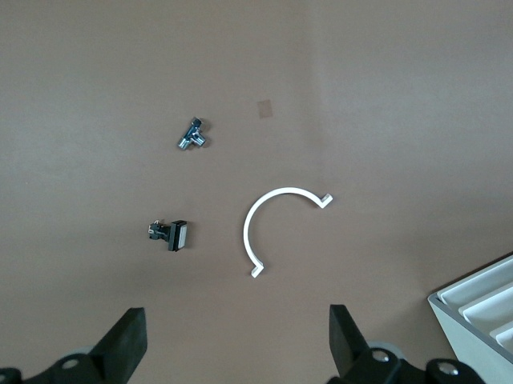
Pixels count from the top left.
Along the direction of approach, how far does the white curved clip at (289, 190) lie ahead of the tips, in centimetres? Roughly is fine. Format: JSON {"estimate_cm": 39}
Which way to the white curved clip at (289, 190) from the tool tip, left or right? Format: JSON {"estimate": "right"}
